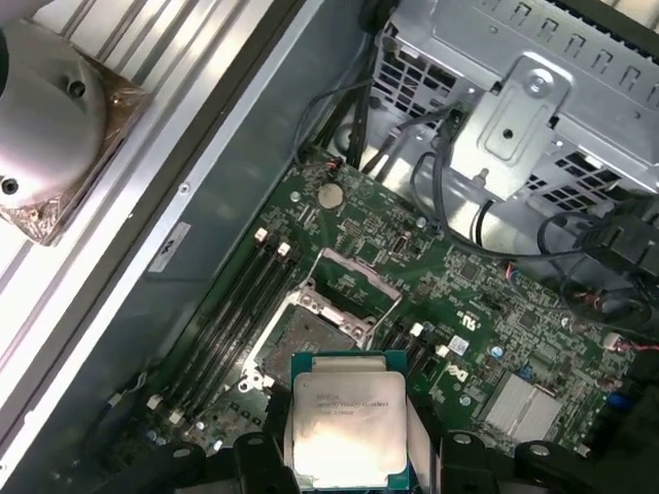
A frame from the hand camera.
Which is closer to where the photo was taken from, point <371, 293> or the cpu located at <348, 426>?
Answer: The closer one is the cpu located at <348, 426>.
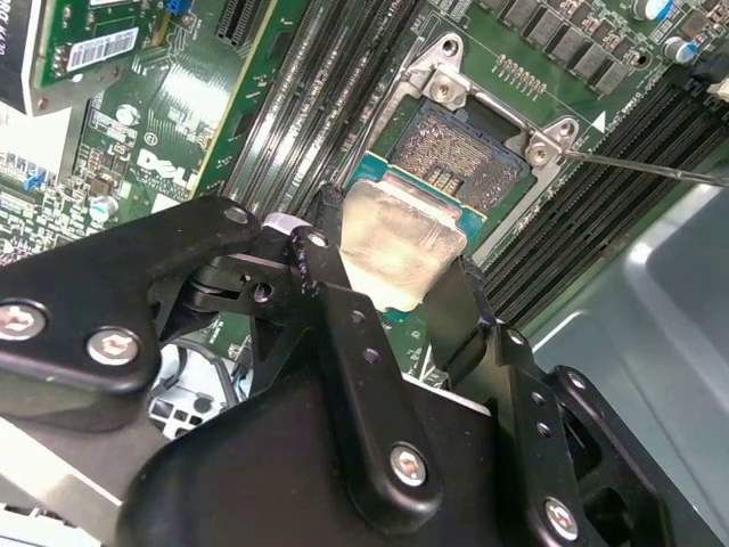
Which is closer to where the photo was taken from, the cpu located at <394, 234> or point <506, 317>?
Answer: The closer one is the cpu located at <394, 234>.
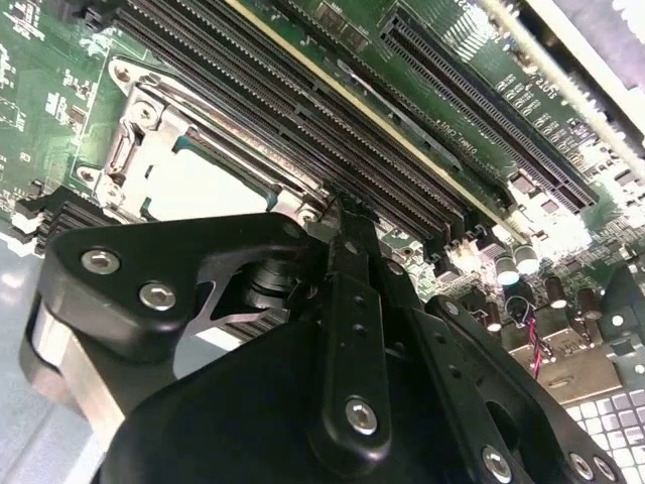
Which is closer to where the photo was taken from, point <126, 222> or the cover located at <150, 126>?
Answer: The closer one is the cover located at <150, 126>.
